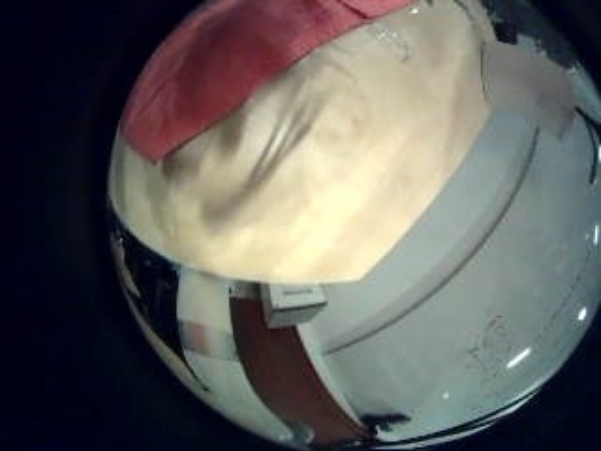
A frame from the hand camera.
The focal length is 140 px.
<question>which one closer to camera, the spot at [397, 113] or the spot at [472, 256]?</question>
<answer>The spot at [397, 113].</answer>
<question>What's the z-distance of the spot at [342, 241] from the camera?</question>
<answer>Around 212 millimeters.</answer>
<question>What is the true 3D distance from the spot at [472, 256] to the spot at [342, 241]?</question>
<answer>Around 651 millimeters.</answer>
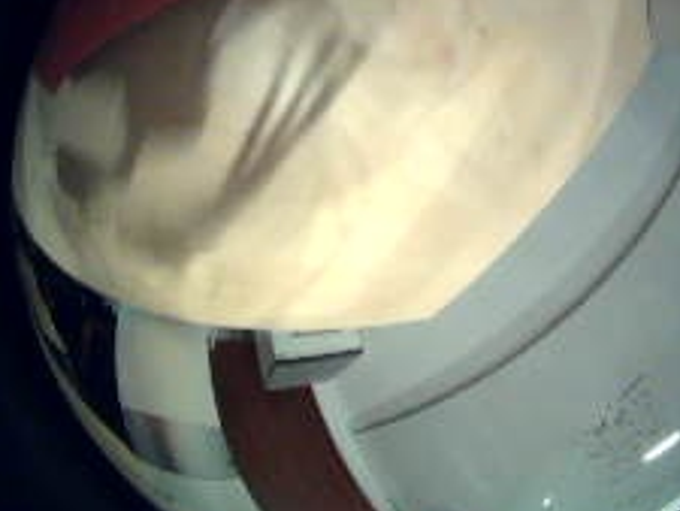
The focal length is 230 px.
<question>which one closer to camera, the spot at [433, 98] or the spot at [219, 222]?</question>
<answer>The spot at [433, 98].</answer>
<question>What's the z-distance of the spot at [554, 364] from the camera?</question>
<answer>Around 464 millimeters.</answer>
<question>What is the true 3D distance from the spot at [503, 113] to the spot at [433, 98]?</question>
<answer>Around 55 millimeters.</answer>
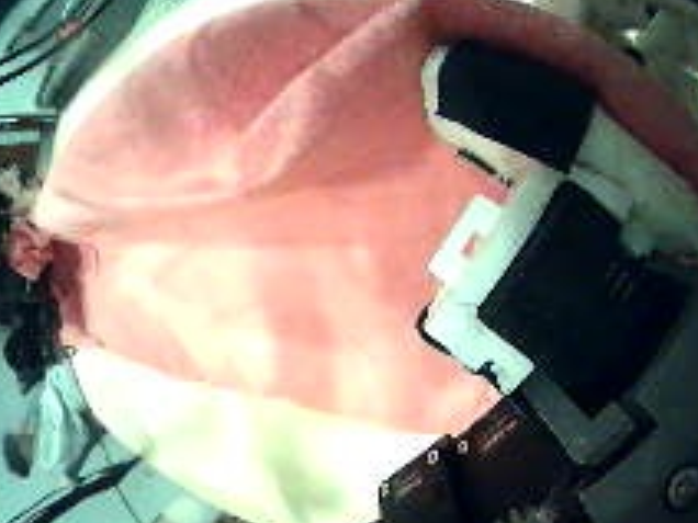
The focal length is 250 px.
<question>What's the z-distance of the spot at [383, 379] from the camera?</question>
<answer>Around 173 millimeters.</answer>
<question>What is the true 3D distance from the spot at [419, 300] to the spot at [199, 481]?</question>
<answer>Around 467 millimeters.</answer>
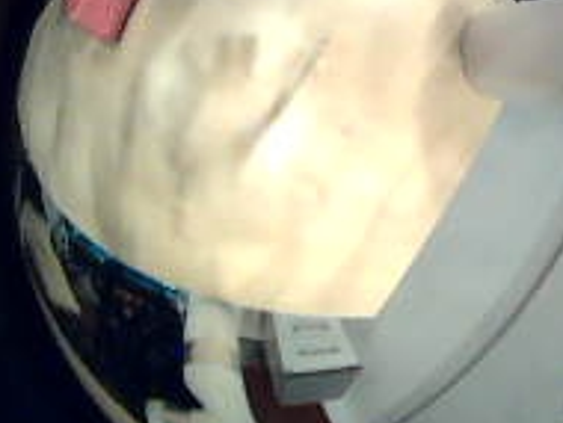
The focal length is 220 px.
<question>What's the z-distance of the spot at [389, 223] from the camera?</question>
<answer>Around 361 millimeters.</answer>
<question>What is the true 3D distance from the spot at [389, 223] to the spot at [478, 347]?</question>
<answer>Around 691 millimeters.</answer>
